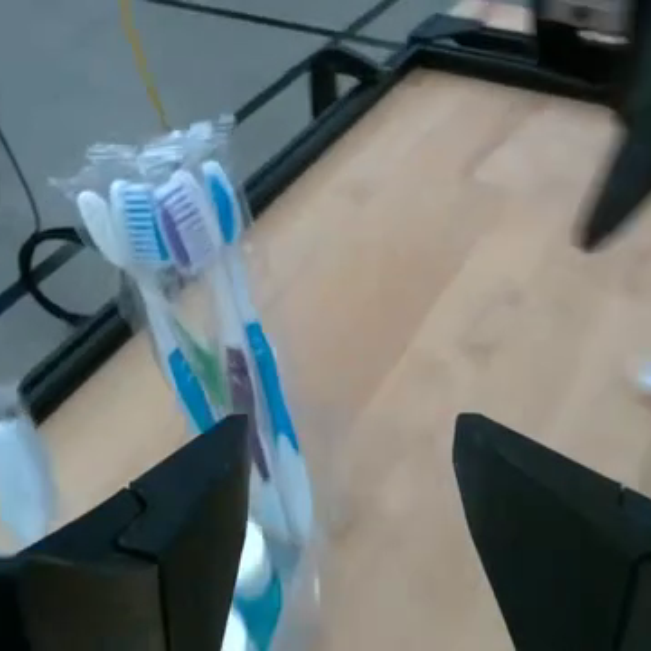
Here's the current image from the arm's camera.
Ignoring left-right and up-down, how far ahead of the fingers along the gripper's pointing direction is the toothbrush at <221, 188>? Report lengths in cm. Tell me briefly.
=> 9.3 cm or so.
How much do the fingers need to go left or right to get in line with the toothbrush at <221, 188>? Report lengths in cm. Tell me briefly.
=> Probably 3.4 cm left.
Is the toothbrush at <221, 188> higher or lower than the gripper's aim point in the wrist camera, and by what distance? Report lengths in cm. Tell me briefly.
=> Roughly 3.4 cm up.
